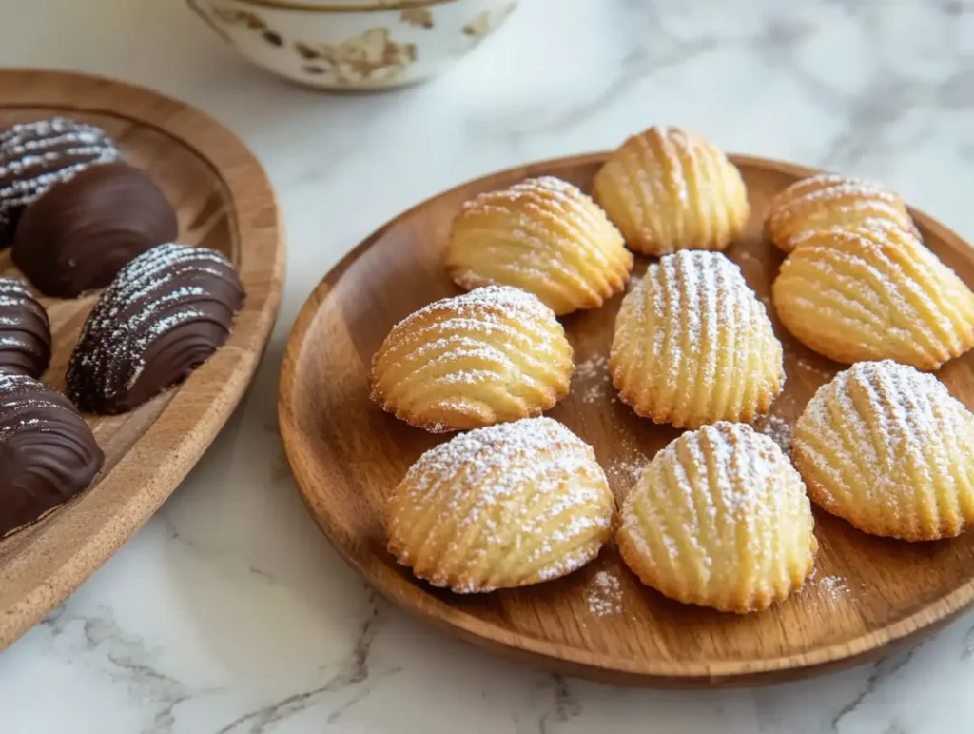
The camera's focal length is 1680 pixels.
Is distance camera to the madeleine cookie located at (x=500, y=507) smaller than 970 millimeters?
yep
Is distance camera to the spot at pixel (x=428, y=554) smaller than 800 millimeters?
yep
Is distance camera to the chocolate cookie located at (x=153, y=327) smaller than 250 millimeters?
nope
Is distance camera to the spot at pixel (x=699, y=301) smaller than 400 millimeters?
nope
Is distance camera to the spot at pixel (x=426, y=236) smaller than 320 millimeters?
nope
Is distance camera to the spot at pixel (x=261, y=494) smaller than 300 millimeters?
nope
